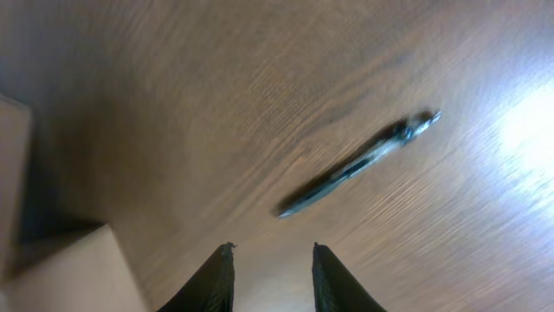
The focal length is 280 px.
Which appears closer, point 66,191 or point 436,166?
point 436,166

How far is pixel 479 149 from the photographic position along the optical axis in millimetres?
201

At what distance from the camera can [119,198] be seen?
0.897 feet

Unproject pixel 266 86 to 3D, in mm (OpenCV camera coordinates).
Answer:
(-7, -54, 221)

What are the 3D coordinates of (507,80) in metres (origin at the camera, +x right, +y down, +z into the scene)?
(0.158, -0.051, 0.188)

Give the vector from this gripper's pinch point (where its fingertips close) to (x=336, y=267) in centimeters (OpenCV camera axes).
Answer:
(1.7, -0.5, -2.1)

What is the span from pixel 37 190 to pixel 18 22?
163 millimetres

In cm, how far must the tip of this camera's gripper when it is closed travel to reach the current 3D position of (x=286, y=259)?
16.9

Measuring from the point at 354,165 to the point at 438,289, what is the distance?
127 mm

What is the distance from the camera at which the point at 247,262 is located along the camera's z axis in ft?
0.857

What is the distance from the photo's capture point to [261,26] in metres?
0.212

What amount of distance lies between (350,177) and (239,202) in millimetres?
98

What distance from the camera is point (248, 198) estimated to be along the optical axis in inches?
9.70

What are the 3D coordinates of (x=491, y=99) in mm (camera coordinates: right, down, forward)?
(150, -39, 193)

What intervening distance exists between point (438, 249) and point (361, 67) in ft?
0.512

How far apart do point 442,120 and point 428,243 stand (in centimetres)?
9.9

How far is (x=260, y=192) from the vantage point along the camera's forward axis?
243 mm

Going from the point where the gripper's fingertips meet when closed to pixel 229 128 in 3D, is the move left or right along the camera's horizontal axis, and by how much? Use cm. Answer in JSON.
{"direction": "left", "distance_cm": 3.7}

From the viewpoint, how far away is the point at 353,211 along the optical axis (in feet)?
0.755

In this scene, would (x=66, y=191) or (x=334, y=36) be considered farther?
(x=66, y=191)

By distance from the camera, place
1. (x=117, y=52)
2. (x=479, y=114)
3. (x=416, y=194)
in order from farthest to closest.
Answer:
1. (x=117, y=52)
2. (x=416, y=194)
3. (x=479, y=114)

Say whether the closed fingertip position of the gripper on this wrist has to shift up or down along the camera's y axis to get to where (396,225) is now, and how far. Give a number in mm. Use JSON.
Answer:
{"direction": "down", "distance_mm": 22}

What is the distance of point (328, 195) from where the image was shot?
0.758ft

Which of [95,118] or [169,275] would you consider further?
[169,275]

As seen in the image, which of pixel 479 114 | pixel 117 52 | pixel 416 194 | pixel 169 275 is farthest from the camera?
pixel 169 275

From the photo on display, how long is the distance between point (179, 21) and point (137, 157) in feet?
0.412

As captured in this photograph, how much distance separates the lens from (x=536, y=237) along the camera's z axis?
0.679 feet
